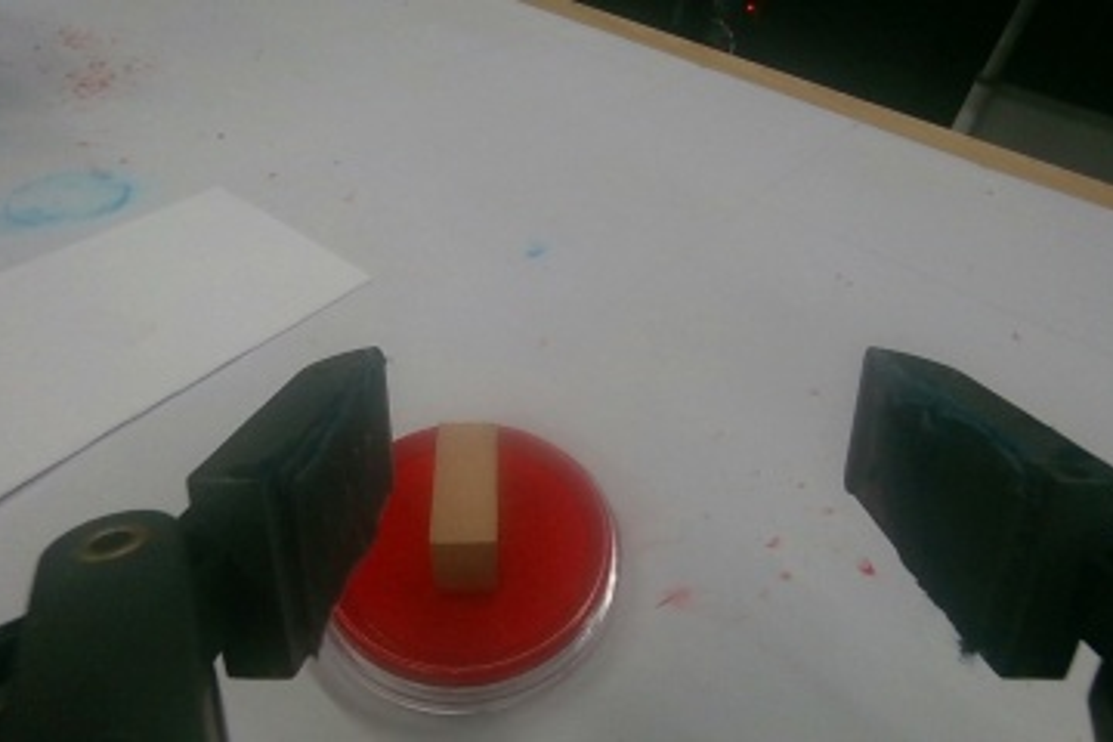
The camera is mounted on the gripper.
Tell me the actual length of the small tan wooden block. 40 millimetres.
I'm curious how wide the small tan wooden block is. 14 millimetres.
